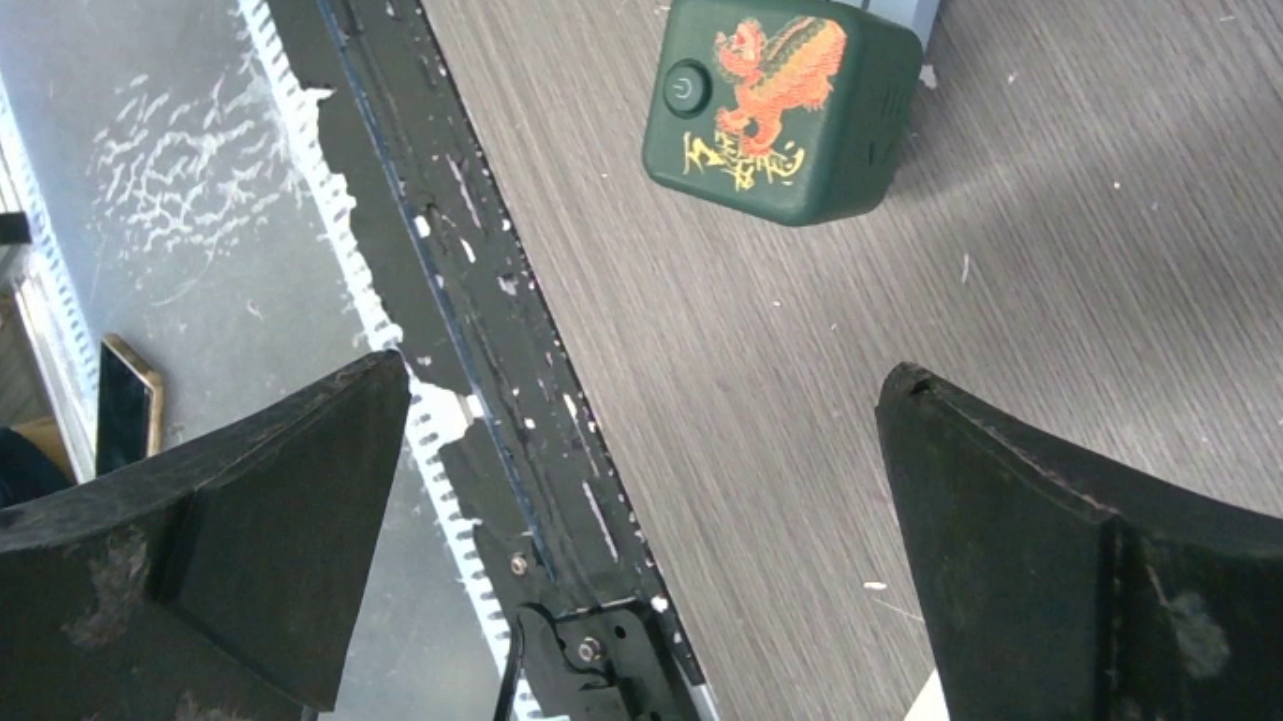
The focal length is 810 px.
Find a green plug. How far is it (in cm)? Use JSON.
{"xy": [781, 100], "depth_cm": 20.3}
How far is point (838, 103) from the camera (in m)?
0.20
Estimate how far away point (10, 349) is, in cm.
77.2
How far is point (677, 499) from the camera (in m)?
0.35
